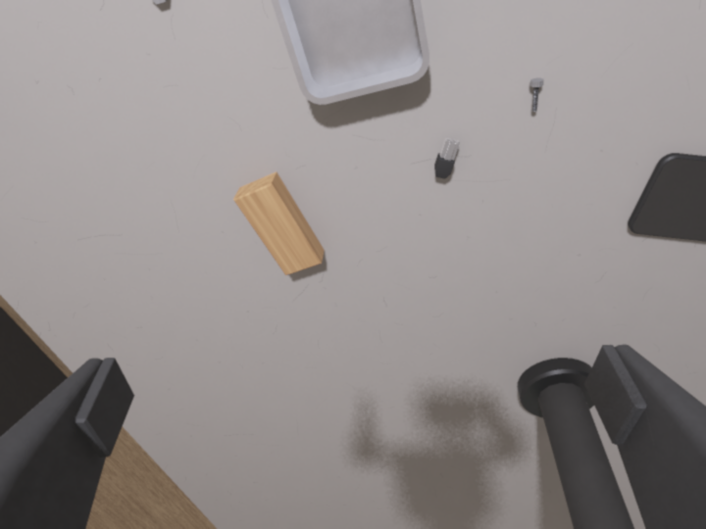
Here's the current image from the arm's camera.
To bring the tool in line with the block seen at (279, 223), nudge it left.
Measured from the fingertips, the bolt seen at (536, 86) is 32.9 cm away.
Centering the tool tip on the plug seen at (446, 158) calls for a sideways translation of 8.0 cm right.
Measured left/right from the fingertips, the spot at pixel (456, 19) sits 7.7 cm right.
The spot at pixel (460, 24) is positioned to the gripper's right.
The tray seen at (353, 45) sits 31.4 cm from the gripper's fingertips.
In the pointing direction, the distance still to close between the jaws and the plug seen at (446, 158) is 29.5 cm.
